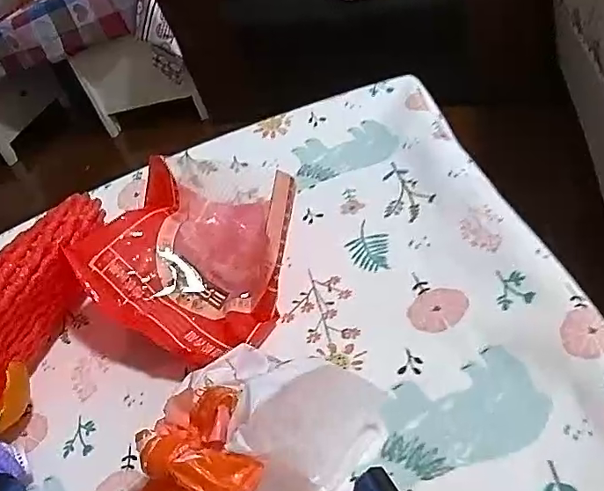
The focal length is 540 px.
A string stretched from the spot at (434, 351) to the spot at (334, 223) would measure 8.6 cm.
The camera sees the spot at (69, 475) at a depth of 17.6 cm.
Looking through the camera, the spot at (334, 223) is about 24.8 cm away.
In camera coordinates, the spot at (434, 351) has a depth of 18.1 cm.
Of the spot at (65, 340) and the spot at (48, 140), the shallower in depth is the spot at (65, 340).
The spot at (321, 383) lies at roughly 13.7 cm from the camera.
